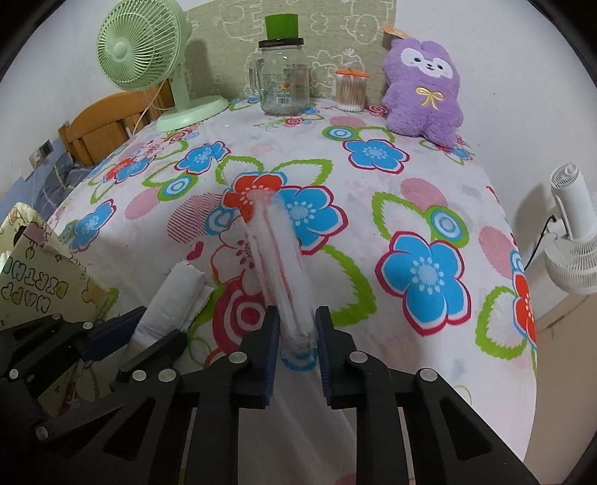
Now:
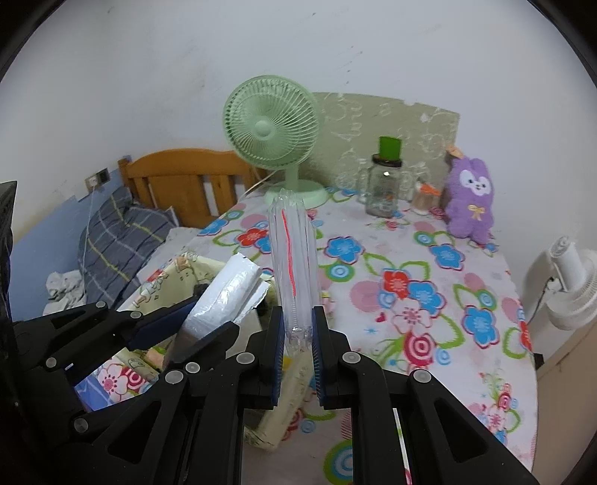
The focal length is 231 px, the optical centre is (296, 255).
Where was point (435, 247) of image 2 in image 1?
[355, 142]
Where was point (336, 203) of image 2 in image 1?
[232, 111]
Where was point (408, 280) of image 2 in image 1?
[279, 186]
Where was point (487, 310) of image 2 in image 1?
[447, 245]
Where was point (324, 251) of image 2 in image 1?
[176, 164]
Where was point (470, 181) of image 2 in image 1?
[417, 60]
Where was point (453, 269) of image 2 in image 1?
[382, 170]
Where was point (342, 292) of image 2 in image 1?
[162, 214]
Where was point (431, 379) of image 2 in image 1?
on the gripper
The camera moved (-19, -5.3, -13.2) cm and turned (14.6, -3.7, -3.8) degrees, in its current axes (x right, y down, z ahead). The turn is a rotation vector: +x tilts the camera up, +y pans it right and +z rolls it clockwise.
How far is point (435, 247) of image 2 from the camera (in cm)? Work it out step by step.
Same point in image 1: (355, 142)
Lens distortion: too large to triangulate
Estimated depth ~ 42.2 cm
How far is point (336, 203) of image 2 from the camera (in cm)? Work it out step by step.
Same point in image 1: (232, 111)
Lens distortion: too large to triangulate
Estimated depth ~ 58.0 cm
